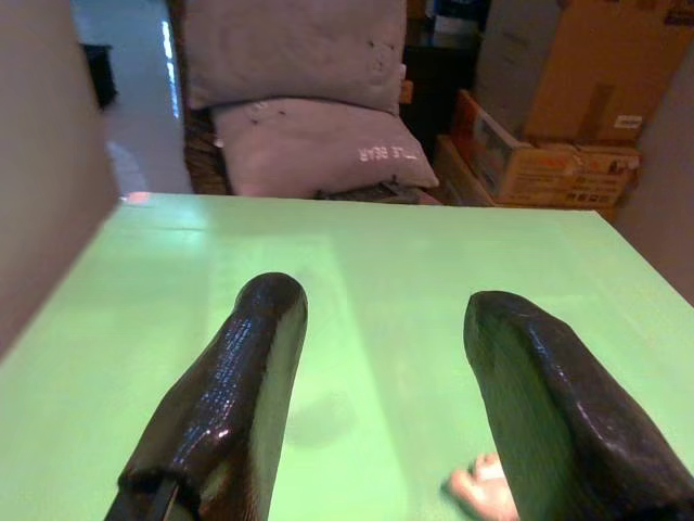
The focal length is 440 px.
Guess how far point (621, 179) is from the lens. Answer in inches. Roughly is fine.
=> Approx. 39 in
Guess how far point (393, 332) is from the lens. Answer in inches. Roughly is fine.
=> Approx. 16 in
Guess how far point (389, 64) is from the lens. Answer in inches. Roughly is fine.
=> Approx. 34 in
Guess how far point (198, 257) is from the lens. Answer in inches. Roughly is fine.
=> Approx. 18 in
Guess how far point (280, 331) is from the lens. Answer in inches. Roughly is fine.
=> Approx. 3 in
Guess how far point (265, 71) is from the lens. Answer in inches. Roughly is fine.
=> Approx. 31 in
